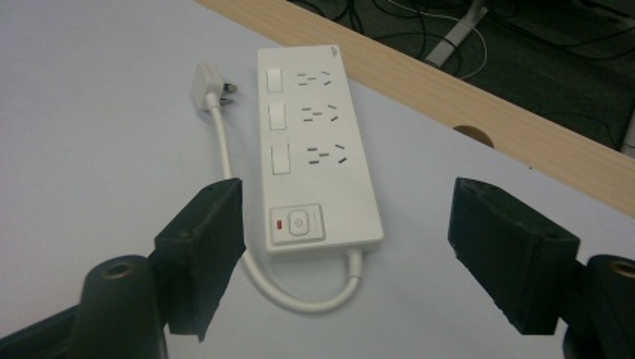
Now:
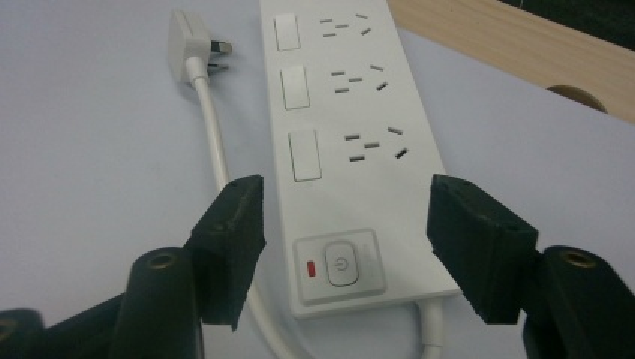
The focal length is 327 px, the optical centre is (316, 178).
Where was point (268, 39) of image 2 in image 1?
[262, 84]
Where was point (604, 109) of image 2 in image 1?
[492, 144]
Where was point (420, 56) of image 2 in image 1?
[366, 100]
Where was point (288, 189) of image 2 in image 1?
[268, 178]
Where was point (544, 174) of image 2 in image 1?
[440, 180]
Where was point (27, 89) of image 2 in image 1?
[90, 108]
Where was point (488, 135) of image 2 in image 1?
[406, 154]
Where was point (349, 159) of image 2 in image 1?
[309, 162]
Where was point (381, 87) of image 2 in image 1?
[333, 119]
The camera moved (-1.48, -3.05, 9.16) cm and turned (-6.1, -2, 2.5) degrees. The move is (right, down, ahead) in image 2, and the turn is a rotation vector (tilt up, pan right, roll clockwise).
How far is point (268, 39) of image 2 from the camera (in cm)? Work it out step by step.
In image 1: (262, 84)
Lens distortion: small
Without the rotation = (262, 84) rotated by (6.1, 2, -2.5) degrees = (267, 48)
Disparity in y = 48 − 39 = 9 px, too small to triangulate
Depth ≈ 20.3 cm
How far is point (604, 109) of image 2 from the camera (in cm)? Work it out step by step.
In image 1: (492, 144)
Lens distortion: small
Without the rotation = (492, 144) rotated by (6.1, 2, -2.5) degrees = (508, 99)
Disparity in x = 508 − 604 = -96 px
Pixels from centre = 508 − 316 = 192 px
Depth = (focal length × move right − pixels from centre × move ahead) ÷ disparity = (327 × (-1.48) − 192 × 9.16) ÷ (-96) = (-483.96 − 1758.72) ÷ (-96) = -2242.68 ÷ (-96) = 23.4 cm
